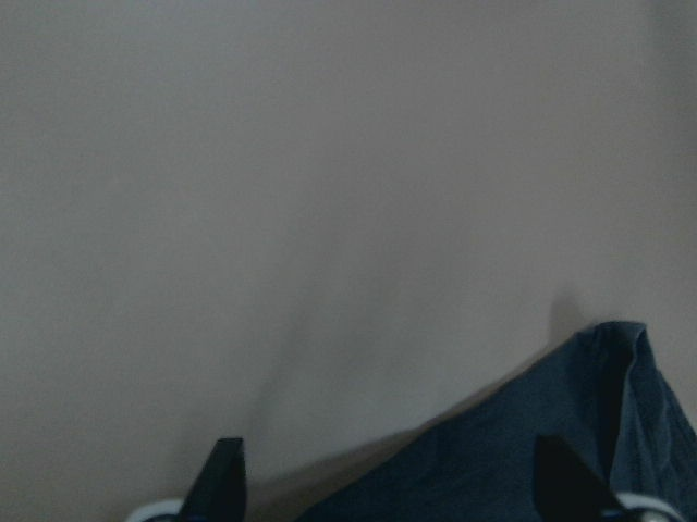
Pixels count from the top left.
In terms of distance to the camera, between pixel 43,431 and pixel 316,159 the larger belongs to pixel 316,159.
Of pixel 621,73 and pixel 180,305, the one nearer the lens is pixel 180,305.
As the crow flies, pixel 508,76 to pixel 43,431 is 304mm.
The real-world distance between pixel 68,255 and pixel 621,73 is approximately 391mm.
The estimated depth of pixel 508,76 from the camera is 315mm.
